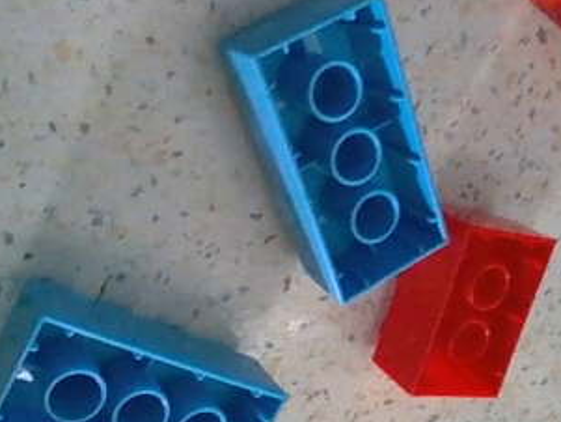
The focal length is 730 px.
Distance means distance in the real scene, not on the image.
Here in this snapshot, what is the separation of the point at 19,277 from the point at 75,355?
2.3 cm

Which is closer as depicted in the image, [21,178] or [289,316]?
[21,178]

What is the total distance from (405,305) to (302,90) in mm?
73

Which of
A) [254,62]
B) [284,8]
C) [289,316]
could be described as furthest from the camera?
[289,316]

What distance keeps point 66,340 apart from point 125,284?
2.3 centimetres

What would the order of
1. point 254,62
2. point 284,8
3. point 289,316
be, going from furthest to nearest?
point 289,316, point 284,8, point 254,62

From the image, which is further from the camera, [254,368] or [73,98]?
[254,368]

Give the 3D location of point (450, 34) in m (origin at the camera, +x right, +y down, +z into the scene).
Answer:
(0.043, -0.045, 0.188)

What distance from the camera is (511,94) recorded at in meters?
0.20

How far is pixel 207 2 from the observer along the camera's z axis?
0.16 meters

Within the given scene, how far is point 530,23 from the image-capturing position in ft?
0.65

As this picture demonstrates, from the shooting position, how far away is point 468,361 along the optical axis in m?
0.20

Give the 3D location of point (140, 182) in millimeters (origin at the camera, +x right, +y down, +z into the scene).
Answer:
(-32, -7, 165)

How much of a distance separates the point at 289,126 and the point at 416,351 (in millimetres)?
69

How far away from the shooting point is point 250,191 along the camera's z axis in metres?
0.18

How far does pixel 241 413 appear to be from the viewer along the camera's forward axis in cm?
17.6

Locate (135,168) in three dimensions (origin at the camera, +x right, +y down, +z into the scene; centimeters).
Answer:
(-3.3, -0.9, 16.3)

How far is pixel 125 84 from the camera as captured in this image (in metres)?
0.16

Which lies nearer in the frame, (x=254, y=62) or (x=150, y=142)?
(x=254, y=62)

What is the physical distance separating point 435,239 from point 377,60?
4.6cm

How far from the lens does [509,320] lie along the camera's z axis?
20.0 cm

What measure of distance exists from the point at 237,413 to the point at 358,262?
47 mm

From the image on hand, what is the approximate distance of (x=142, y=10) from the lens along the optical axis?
0.15 metres
